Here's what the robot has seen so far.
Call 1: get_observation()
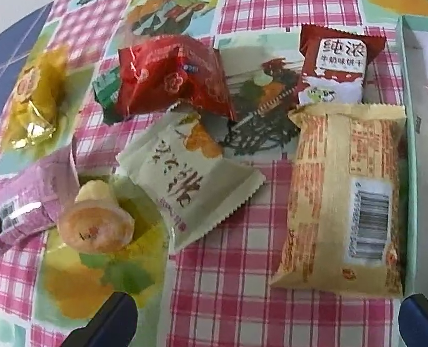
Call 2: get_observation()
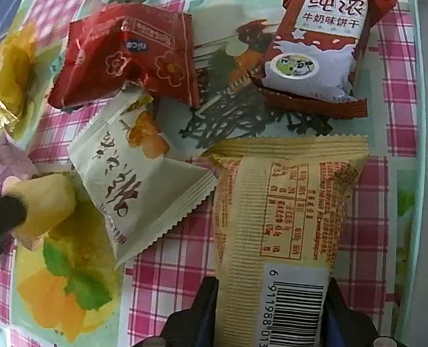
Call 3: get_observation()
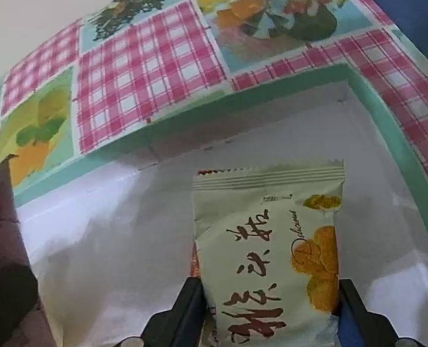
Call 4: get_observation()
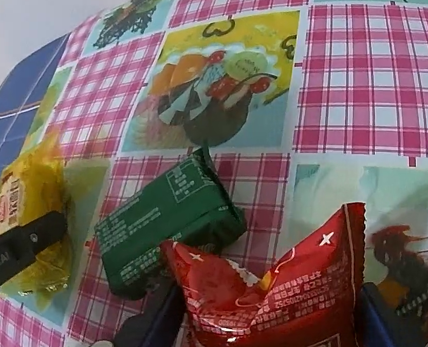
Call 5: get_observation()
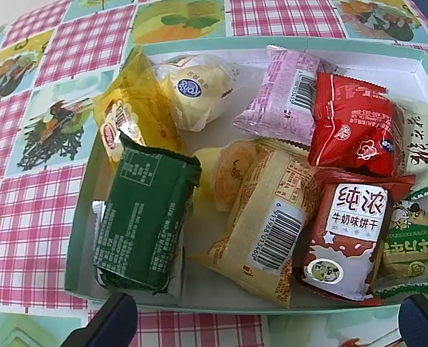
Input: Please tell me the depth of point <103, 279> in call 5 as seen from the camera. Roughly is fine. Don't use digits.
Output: seven inches
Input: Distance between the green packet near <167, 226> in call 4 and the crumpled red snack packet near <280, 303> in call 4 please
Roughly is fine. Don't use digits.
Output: three inches
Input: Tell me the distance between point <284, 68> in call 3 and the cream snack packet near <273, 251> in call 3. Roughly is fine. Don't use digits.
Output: five inches
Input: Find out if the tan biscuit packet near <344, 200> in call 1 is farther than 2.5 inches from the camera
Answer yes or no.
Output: yes
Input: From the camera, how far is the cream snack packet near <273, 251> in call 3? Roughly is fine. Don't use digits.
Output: four inches
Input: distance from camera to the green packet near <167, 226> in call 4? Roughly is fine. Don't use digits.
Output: six inches
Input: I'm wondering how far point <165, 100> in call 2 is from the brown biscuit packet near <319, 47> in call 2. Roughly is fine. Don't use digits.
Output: four inches
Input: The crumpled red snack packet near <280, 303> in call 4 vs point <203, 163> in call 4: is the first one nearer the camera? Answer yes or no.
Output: yes
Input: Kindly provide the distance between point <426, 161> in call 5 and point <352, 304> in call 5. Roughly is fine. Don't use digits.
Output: five inches
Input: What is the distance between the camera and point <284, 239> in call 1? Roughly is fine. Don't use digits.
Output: seven inches
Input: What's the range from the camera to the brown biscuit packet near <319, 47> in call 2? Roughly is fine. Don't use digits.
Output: five inches
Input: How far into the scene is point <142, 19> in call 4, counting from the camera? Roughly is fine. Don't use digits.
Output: eleven inches
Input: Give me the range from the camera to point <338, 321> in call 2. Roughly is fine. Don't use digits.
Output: three inches
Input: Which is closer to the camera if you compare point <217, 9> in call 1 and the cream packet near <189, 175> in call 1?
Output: the cream packet near <189, 175> in call 1
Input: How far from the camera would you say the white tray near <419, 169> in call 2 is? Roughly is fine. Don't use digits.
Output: four inches
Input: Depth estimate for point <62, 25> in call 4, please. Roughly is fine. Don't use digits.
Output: sixteen inches
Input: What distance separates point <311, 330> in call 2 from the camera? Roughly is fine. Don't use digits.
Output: three inches
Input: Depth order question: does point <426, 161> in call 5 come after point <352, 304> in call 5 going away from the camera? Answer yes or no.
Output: yes
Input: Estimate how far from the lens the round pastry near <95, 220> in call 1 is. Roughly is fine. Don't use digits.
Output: seven inches
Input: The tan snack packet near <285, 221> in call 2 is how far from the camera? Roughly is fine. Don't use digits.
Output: four inches
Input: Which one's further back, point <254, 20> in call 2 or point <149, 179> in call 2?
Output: point <254, 20> in call 2
